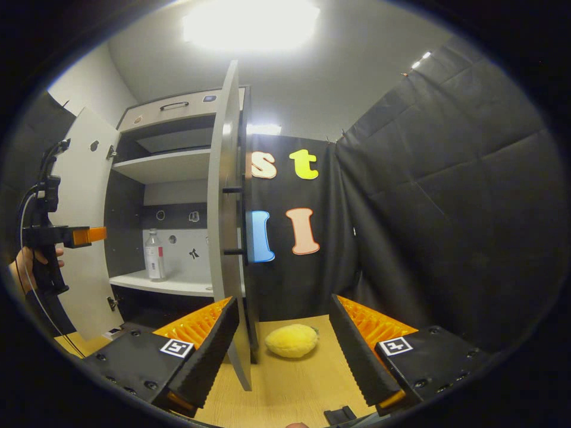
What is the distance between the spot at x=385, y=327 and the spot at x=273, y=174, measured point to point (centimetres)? 110.6
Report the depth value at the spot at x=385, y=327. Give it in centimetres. 8.6
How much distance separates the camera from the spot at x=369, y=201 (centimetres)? 100.3
